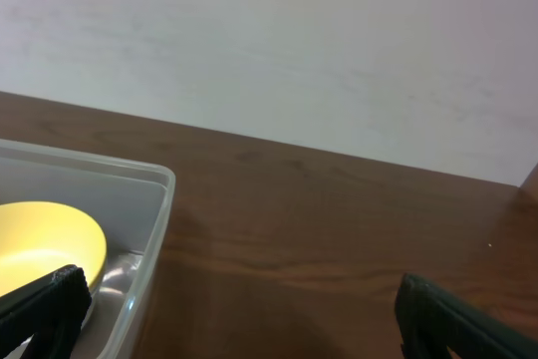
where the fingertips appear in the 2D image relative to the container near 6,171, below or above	Below.
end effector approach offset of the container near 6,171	18.0 cm.
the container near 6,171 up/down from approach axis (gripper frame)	Down by 3.8 cm.
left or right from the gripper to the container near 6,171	Left.
